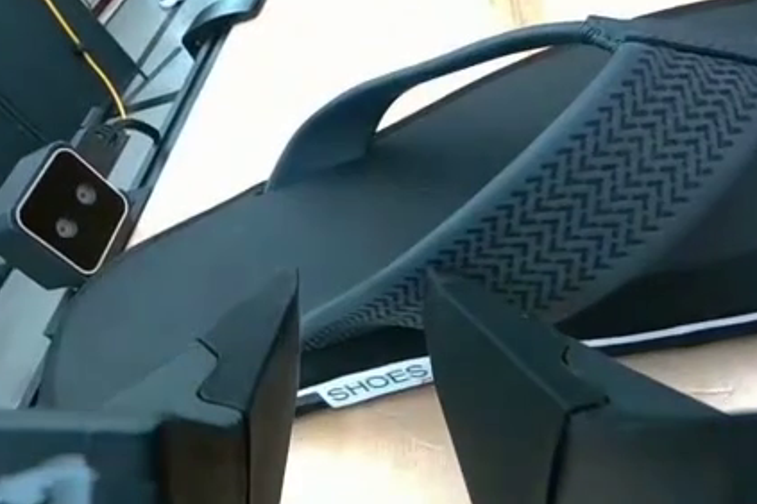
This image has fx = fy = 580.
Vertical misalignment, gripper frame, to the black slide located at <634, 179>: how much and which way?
Up by 0.8 inches.
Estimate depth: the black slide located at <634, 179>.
4.3 inches.
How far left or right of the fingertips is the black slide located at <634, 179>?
Right by 2.0 inches.
